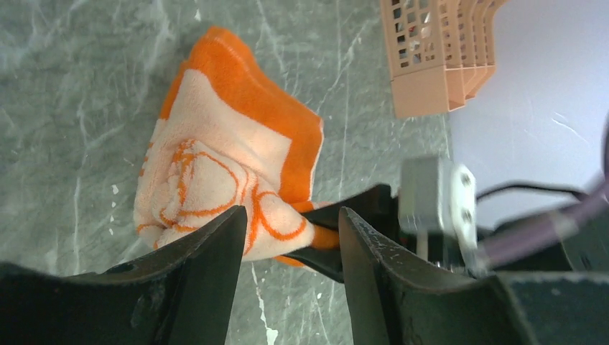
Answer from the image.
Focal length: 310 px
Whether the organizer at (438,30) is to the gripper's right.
Yes
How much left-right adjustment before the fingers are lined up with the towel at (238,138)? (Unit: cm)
Roughly 5.2 cm left for the towel at (238,138).
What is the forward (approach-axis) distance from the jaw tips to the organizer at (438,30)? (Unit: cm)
Close to 36.6 cm.
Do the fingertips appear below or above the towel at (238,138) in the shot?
In the shot, the fingertips are below the towel at (238,138).
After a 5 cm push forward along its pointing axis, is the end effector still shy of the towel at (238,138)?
Yes
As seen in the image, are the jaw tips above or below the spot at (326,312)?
In the image, the jaw tips are above the spot at (326,312).
